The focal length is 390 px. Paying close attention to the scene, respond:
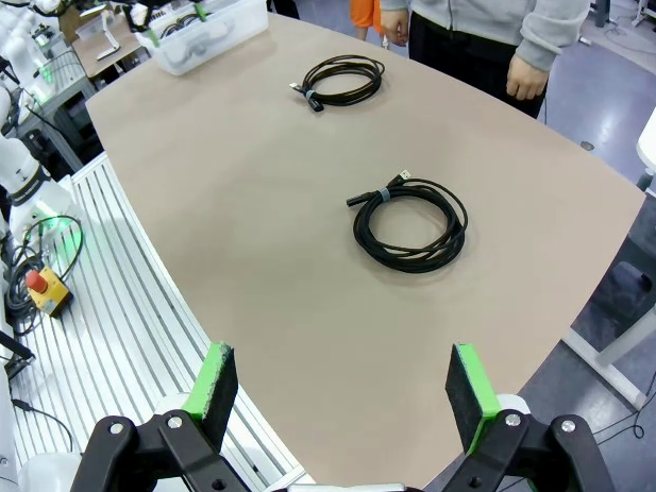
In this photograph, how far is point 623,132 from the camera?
170.8 centimetres

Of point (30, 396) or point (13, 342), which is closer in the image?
point (13, 342)

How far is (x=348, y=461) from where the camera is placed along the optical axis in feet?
1.090

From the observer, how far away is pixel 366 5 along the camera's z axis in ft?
6.246

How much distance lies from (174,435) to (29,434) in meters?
0.768

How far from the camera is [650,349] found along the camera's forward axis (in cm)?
104.0

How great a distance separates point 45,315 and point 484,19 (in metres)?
1.177

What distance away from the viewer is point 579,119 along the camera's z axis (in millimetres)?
1811

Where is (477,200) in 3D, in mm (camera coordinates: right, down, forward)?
(199, -61, 484)

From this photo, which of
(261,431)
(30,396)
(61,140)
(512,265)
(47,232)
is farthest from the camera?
(61,140)

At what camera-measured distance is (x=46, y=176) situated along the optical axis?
78.5 centimetres

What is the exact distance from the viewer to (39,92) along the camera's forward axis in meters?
1.464

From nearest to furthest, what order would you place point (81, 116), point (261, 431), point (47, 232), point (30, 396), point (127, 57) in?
point (261, 431) → point (30, 396) → point (47, 232) → point (127, 57) → point (81, 116)

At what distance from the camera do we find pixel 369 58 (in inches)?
27.02

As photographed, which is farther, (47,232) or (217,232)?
(47,232)

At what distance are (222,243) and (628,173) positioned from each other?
6.661 ft

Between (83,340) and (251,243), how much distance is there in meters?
0.443

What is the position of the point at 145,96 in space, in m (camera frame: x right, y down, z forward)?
(-0.452, -0.372, 0.828)

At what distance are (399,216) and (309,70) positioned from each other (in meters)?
0.399

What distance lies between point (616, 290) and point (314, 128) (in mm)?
1268

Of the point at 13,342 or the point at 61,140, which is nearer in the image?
the point at 13,342

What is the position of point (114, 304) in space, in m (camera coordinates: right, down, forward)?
(-0.421, 0.114, 0.671)

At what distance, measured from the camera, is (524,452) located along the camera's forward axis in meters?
0.092
